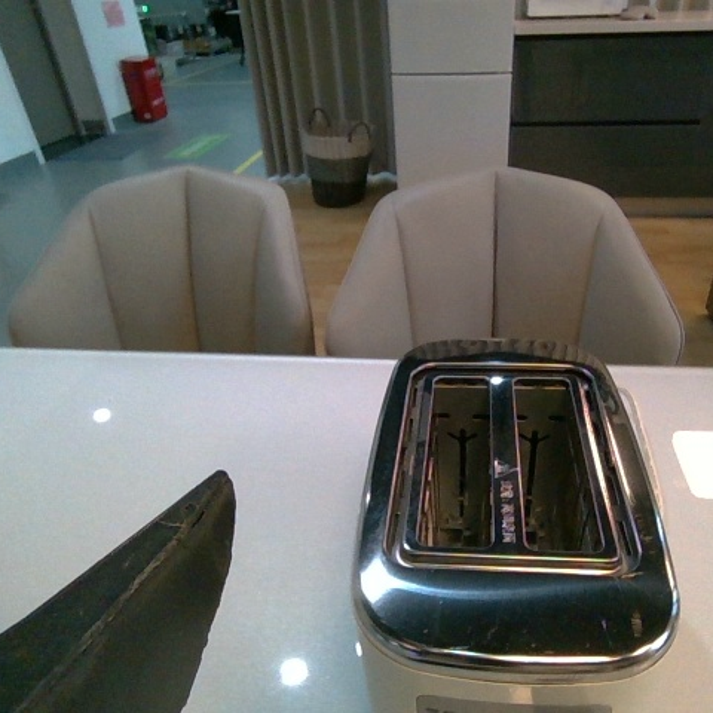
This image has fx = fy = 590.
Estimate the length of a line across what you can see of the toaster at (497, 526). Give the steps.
Physical span: about 15.0 cm
Endpoints: (358, 526), (661, 526)
Apparent span = 661 - 358 = 303 px
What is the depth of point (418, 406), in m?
0.381
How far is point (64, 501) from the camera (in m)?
0.574
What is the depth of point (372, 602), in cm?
26.1
